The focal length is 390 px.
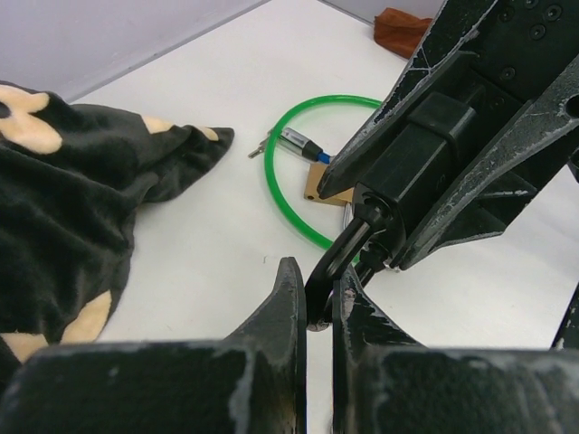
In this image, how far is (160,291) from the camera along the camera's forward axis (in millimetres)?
435

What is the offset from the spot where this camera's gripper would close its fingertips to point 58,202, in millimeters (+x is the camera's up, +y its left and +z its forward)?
(31, 205, 197)

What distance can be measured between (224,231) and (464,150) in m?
0.376

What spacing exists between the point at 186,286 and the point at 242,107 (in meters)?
0.296

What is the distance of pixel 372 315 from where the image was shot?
8.9cm

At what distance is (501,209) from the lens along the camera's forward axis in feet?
0.533

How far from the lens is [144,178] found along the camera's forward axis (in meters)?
0.449

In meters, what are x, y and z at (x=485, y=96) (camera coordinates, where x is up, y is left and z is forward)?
(0.051, -0.082, 0.156)

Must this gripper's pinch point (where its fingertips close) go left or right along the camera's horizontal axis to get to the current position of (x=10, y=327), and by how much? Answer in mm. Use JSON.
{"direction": "left", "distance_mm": 214}

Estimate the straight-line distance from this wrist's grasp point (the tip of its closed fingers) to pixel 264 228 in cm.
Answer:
33.5

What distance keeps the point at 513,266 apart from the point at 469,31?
395 millimetres

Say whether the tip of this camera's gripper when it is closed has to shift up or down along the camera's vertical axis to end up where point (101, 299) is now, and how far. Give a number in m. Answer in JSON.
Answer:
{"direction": "down", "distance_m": 0.063}

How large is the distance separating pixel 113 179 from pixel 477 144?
36.3 cm

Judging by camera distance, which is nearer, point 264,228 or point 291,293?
point 291,293

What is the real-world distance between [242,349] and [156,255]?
1.477ft

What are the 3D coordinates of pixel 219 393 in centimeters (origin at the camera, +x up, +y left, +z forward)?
(-1.4, 0.6, 3.2)

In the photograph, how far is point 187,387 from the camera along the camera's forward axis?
3.3cm

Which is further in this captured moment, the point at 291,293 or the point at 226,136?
the point at 226,136

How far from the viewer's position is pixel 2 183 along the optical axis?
12.45 inches

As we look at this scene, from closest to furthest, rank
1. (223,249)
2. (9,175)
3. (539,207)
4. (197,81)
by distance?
(9,175), (223,249), (539,207), (197,81)

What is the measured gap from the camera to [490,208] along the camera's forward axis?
163 mm

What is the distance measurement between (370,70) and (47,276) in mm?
555

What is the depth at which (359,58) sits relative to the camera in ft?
2.237

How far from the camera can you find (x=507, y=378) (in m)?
0.031

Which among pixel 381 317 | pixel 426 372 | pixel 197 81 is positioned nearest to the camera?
pixel 426 372

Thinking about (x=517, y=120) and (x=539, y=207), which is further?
(x=539, y=207)

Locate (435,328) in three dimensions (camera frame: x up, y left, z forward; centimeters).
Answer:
(-12.1, -15.9, 40.9)
